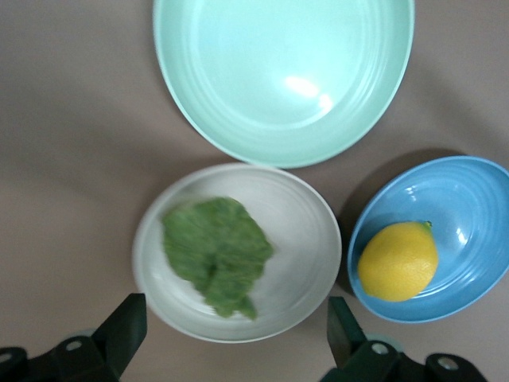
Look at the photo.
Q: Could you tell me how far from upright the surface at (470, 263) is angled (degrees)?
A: 70
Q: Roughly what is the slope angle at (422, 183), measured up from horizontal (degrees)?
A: 16
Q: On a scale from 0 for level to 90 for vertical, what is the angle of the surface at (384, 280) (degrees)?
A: 38
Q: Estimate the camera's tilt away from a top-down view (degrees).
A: 21
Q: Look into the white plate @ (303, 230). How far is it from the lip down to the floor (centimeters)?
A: 2.7
